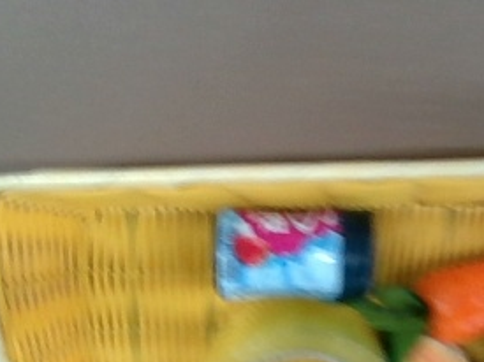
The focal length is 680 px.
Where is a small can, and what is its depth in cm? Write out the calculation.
Position in the image: (273, 253)
Endpoints: (215, 254), (372, 254)
Span in pixels = 372 - 215 = 157 px
Real span: about 7.7 cm
Distance = focal length * real span / span in pixels = 680 * 7.7 / 157 = 33.4 cm
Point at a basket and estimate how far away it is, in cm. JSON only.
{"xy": [104, 311], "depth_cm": 39.6}
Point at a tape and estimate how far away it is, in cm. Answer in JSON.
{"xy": [280, 347], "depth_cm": 35.1}
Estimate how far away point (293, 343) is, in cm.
35.1
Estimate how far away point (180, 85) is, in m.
0.35
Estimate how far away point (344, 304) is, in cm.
37.3
